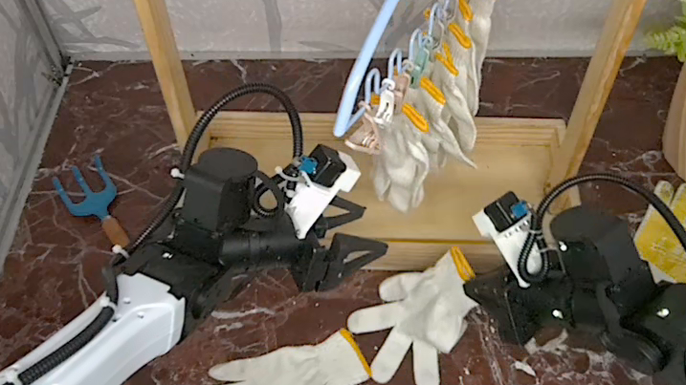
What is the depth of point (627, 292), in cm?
63.1
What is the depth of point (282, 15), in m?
1.211
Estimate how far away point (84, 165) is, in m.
1.085
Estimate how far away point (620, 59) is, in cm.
78.5
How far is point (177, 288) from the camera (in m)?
0.595
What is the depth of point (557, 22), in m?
1.232
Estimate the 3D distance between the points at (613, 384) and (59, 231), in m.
0.777
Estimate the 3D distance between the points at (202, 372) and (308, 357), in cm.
13.4
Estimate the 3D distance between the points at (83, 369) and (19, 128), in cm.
78.3
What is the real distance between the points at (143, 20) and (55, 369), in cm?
39.3
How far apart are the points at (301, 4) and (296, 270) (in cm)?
58.3
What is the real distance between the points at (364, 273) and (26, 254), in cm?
47.6
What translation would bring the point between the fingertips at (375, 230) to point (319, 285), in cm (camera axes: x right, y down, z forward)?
-6.0, 4.8, -5.4
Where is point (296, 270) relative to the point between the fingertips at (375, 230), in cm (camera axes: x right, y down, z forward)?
-8.3, 3.3, -5.3
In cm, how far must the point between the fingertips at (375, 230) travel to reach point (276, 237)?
12.7
